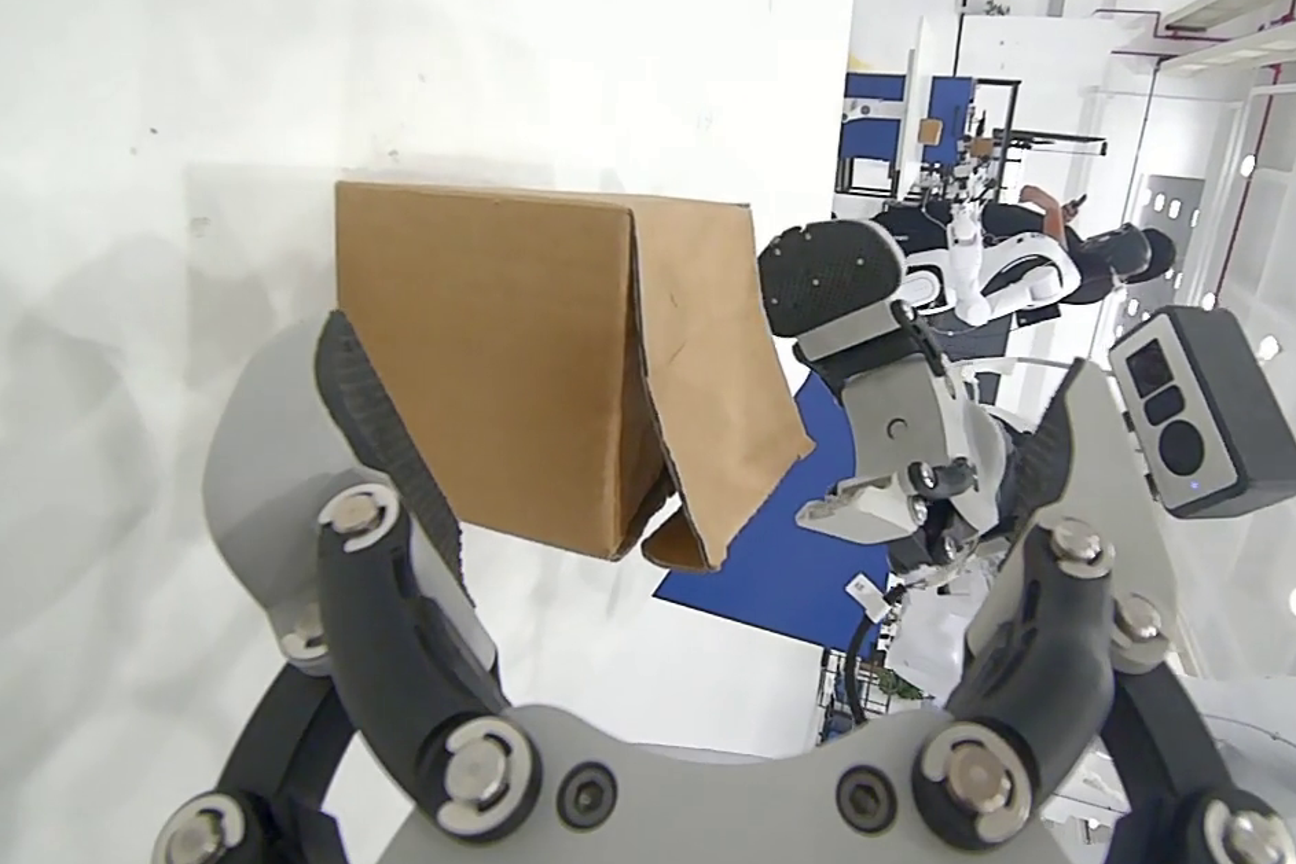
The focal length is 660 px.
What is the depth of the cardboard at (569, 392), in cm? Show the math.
Physical size: about 8.2 cm
Edges: (560, 547), (581, 194)
Apparent size = sqrt((581 - 560)^2 + (547 - 194)^2) = 354 px
Distance from the camera = focal length * physical size / apparent size = 660 * 8.2 / 354 = 15.3 cm
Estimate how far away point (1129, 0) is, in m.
5.877
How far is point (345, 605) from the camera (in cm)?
7.0
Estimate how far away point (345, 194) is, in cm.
15.6
